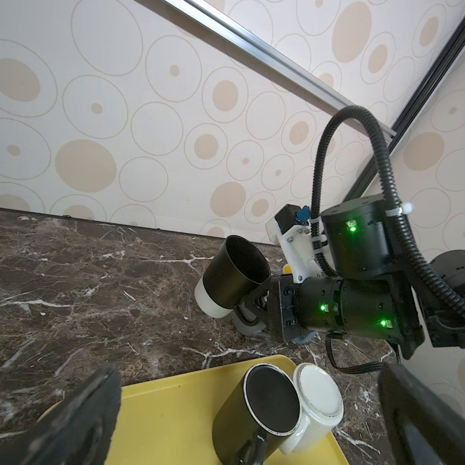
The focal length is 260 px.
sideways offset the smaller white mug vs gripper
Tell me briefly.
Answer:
Roughly 10.0 centimeters to the right.
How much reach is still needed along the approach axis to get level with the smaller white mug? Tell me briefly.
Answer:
15.8 centimeters forward.
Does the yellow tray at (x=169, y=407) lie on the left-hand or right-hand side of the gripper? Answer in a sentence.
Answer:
That's left.
